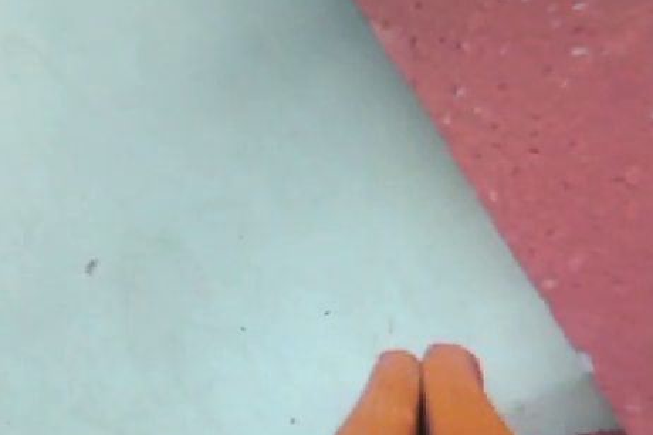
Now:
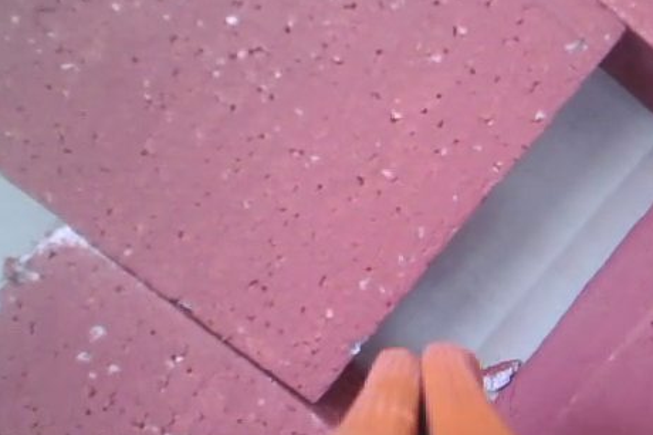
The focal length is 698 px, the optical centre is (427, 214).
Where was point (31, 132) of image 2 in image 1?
out of view
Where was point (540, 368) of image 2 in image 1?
out of view
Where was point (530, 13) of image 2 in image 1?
out of view
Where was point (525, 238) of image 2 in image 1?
out of view
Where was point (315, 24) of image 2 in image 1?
out of view
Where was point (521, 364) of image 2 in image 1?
out of view
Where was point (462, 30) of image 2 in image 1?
out of view
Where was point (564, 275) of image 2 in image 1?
out of view
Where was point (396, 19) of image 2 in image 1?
out of view
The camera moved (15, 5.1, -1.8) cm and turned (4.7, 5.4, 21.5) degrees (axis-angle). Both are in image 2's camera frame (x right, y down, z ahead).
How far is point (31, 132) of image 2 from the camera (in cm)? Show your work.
In image 1: out of view, so can't triangulate
Depth by eye: about 16.2 cm
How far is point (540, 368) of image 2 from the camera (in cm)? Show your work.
In image 1: out of view, so can't triangulate
Depth by eye: about 20.9 cm
